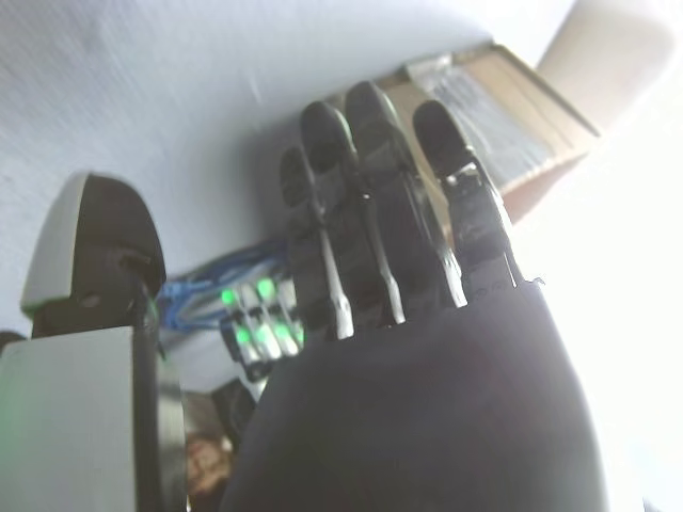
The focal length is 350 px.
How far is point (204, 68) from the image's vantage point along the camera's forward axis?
7.04 inches

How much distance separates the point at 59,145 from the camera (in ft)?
0.549

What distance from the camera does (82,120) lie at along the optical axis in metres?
0.164

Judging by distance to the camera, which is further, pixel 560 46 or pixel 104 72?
pixel 560 46

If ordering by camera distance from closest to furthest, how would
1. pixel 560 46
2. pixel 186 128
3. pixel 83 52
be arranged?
pixel 83 52 < pixel 186 128 < pixel 560 46

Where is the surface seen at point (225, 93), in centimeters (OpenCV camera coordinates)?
(-7.9, -10.1, 19.8)

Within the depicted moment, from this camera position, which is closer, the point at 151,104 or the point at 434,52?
the point at 151,104

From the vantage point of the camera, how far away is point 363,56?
23.4cm

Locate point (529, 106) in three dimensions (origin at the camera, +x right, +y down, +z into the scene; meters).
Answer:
(0.125, -0.127, 0.267)

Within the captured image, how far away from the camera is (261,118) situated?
8.98 inches

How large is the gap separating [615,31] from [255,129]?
35.5 centimetres

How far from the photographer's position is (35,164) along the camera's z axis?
16.8 centimetres

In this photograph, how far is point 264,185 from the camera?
11.31 inches

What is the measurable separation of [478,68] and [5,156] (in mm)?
305

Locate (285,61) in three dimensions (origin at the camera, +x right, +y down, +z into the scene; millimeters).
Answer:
(-46, -122, 203)

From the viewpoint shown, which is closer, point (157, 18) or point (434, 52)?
point (157, 18)

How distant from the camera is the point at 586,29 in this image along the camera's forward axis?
0.345 metres

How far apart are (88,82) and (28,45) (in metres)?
0.024

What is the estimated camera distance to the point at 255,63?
193mm

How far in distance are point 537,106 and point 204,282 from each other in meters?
0.326

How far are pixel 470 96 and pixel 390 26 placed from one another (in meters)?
0.076

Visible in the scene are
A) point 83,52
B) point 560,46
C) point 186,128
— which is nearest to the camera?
point 83,52

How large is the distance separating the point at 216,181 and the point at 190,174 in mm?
22
